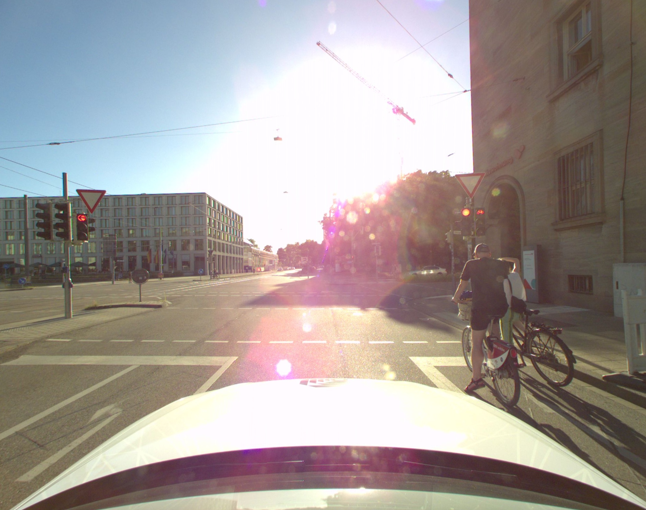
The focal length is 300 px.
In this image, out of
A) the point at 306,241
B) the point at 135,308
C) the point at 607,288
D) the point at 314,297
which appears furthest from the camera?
the point at 306,241

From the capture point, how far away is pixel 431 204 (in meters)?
41.8

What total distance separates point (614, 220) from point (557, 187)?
214 cm

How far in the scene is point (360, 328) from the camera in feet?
24.7

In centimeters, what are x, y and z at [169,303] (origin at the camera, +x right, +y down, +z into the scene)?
(-668, 210, 1274)

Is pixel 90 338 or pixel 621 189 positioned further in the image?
pixel 621 189

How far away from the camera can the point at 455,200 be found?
140 feet

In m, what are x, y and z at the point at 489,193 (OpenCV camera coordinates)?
(7.32, -2.66, 13.32)

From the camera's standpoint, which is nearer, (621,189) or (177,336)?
(177,336)

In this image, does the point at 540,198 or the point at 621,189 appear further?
the point at 540,198

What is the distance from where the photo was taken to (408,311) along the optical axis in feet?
34.5

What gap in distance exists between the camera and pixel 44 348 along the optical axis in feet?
18.6

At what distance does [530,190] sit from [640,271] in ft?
15.5

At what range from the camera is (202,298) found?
15.2 metres

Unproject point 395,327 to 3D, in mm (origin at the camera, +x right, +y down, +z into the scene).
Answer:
(1867, 1869, 7679)

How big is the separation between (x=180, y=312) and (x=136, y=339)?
407cm

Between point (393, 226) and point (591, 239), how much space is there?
3398 centimetres

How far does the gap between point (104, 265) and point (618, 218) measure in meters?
97.5

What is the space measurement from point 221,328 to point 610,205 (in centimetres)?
1051

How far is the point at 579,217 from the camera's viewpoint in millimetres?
8600

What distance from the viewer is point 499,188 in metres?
13.1

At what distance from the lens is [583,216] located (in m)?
8.43

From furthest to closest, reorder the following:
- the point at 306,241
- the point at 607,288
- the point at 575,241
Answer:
the point at 306,241 > the point at 575,241 > the point at 607,288
